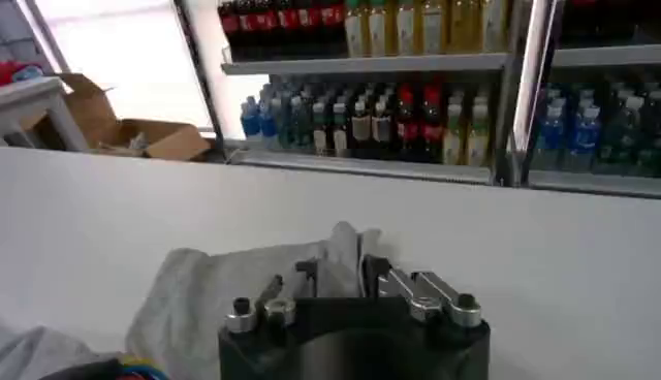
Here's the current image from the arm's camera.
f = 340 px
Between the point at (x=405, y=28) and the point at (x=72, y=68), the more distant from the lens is the point at (x=72, y=68).
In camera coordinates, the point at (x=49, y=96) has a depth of 101.6 centimetres.
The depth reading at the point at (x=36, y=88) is 98.3 centimetres.
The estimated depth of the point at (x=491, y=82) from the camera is 93.3 centimetres.
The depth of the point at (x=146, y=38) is 201.2 centimetres.
